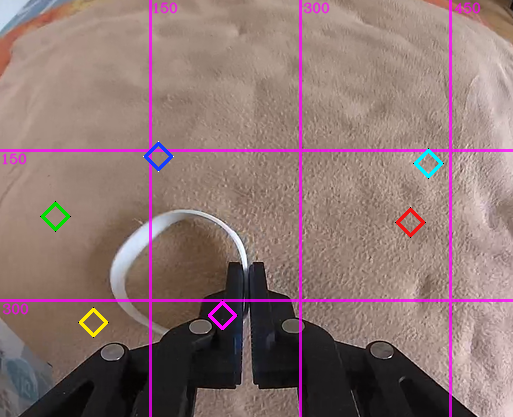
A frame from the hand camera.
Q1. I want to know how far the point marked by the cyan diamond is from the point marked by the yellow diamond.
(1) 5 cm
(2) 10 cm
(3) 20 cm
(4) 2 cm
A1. 3

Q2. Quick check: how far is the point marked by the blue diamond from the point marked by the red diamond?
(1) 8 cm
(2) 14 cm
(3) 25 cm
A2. 2

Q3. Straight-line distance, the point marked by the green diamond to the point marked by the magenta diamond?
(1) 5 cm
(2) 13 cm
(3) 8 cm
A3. 2

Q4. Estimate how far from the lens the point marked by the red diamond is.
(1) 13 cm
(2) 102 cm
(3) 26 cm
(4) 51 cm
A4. 1

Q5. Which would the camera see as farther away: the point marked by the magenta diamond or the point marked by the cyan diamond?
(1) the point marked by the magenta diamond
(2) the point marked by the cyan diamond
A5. 2

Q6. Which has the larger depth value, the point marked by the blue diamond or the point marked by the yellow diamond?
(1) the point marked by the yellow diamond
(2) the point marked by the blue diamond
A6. 2

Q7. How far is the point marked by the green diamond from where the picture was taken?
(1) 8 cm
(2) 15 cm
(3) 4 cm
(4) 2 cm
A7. 2

